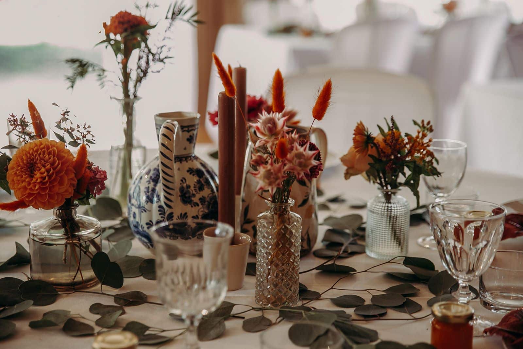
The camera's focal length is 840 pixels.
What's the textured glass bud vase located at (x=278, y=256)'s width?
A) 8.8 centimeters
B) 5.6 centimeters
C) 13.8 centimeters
B) 5.6 centimeters
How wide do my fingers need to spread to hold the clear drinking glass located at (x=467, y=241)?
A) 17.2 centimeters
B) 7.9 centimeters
B) 7.9 centimeters
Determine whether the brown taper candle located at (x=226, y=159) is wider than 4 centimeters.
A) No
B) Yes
A) No
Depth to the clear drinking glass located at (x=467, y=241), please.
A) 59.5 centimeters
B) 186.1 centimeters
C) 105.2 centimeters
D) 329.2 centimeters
C) 105.2 centimeters
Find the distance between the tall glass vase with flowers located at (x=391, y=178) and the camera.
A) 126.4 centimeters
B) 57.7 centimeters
A) 126.4 centimeters
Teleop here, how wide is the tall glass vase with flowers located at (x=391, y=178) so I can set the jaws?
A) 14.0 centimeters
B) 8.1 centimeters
A) 14.0 centimeters
